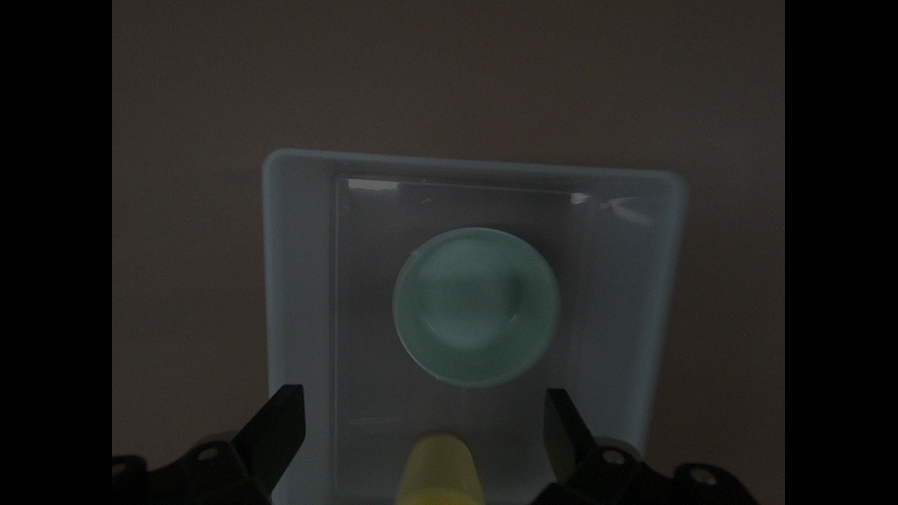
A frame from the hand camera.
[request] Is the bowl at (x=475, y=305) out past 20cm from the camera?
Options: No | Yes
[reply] Yes
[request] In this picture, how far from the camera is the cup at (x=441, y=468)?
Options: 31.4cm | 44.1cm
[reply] 31.4cm
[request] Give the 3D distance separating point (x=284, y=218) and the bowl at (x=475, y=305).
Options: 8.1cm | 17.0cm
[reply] 17.0cm
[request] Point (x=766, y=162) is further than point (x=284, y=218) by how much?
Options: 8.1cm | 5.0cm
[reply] 8.1cm
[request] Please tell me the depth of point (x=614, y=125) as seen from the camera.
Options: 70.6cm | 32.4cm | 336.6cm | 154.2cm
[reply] 32.4cm
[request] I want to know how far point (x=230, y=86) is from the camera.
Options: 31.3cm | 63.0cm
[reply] 31.3cm
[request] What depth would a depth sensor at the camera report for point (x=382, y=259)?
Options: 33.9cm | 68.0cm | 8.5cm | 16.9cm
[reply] 33.9cm
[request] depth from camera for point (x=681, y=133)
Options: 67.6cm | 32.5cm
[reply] 32.5cm
